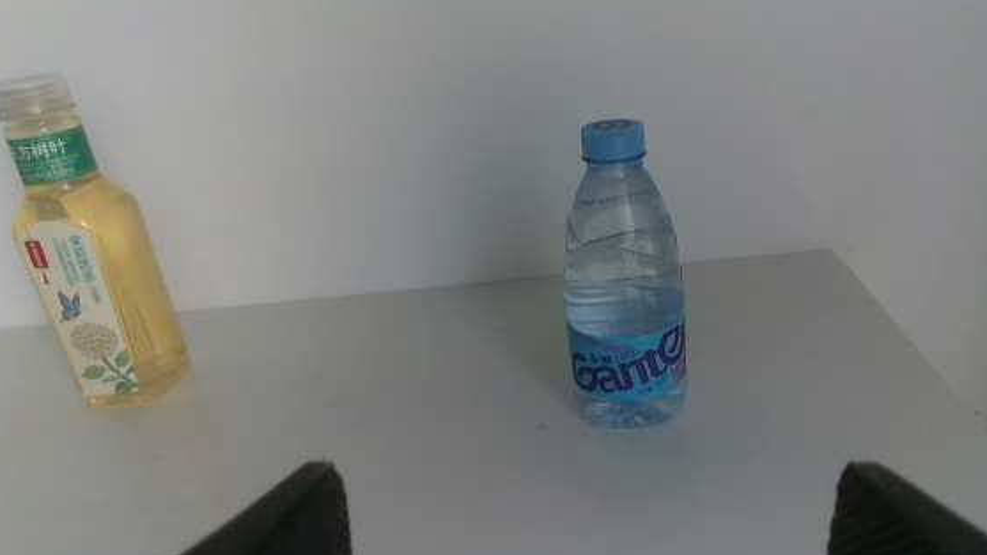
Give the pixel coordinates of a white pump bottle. I can't spot any white pump bottle.
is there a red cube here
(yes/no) No.
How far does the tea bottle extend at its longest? 20.4 centimetres.
